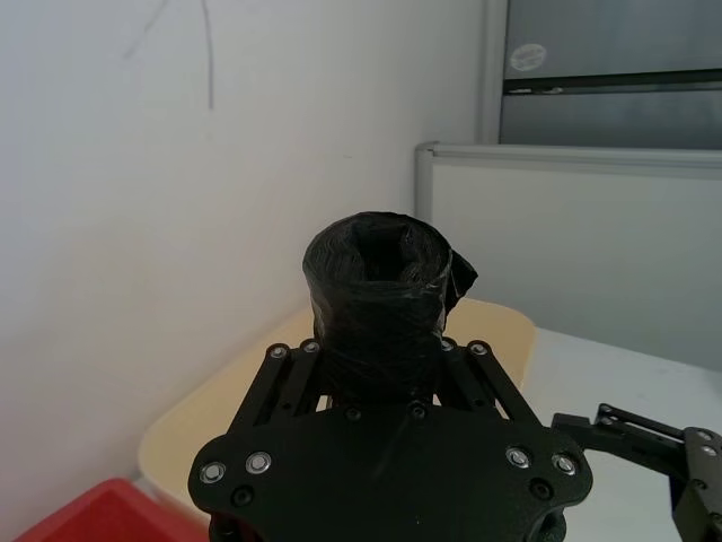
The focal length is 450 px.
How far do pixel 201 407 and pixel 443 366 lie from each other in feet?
1.122

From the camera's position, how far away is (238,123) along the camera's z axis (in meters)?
0.405

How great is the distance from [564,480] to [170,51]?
36.6cm

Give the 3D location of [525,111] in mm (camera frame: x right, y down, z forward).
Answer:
(334, -315, 911)

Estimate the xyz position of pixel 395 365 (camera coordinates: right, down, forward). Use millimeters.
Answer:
(10, 30, 132)

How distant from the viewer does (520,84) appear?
0.898 meters

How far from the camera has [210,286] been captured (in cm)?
43.7

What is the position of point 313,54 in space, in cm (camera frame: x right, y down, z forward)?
(-5.2, -21.8, 46.0)

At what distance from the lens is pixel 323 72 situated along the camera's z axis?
48.1cm

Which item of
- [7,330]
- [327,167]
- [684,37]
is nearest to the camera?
[7,330]

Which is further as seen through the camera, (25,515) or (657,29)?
(657,29)

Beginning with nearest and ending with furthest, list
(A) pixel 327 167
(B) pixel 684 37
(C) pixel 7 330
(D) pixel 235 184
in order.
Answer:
(C) pixel 7 330, (D) pixel 235 184, (A) pixel 327 167, (B) pixel 684 37

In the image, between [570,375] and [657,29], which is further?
[657,29]

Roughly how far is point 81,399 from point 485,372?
359 millimetres

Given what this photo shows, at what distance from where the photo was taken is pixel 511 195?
26.67 inches

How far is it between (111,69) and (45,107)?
0.167 ft

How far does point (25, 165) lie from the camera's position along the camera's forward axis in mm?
280

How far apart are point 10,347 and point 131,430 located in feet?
0.484

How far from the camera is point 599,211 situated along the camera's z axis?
62.5cm

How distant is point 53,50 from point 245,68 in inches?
6.11

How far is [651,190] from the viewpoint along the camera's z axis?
1.923 feet

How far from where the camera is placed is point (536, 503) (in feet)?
0.317

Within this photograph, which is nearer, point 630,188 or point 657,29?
point 630,188
